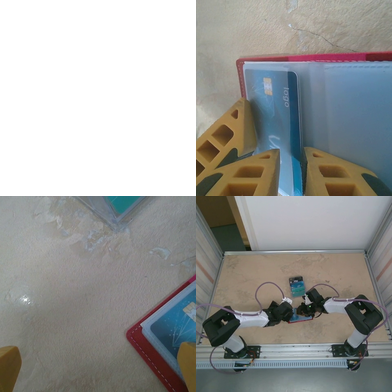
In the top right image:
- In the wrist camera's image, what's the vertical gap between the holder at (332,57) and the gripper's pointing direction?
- 56 mm up
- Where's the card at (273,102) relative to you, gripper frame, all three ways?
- 12 mm left, 24 mm up, 20 mm forward
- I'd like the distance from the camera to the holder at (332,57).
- 73 mm
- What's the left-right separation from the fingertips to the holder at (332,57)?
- 18 mm right
